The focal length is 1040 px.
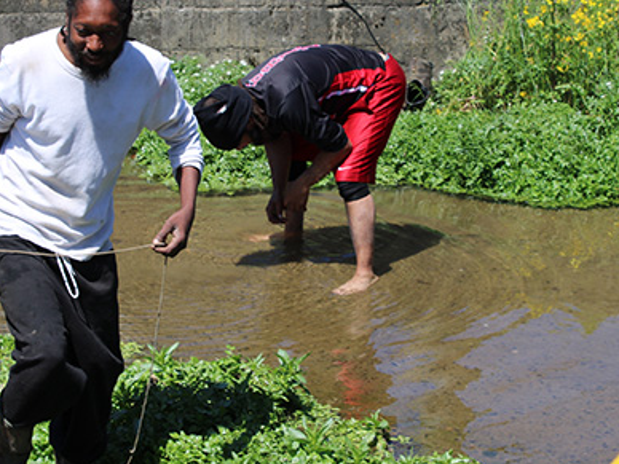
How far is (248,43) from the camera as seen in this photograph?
10852 mm

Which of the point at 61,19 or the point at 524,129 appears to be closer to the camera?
the point at 524,129

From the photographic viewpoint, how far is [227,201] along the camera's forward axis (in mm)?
8453

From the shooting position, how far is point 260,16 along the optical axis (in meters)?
10.8

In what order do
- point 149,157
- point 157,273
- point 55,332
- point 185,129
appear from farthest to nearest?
point 149,157 → point 157,273 → point 185,129 → point 55,332

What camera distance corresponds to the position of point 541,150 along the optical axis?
8609 millimetres

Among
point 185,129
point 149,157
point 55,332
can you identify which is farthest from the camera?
point 149,157

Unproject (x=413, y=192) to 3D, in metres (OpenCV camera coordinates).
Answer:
(0.87, -0.33, 8.71)

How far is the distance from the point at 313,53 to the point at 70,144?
312 centimetres

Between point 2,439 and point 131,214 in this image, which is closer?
point 2,439

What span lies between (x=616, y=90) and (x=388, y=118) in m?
3.89

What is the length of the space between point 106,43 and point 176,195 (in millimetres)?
5191

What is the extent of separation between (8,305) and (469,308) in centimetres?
331

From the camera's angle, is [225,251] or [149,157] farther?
[149,157]

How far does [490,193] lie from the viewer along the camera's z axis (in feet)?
27.6

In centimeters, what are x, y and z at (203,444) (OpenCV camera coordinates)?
(-41, 82, 399)

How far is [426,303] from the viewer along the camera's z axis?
6200mm

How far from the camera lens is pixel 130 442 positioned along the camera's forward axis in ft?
13.2

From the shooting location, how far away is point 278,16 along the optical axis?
10.8 meters

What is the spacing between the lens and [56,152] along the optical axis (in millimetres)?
3507

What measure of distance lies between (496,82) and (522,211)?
264cm

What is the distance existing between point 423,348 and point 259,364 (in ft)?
3.82

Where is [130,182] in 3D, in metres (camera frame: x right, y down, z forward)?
(-1.54, -0.43, 8.94)
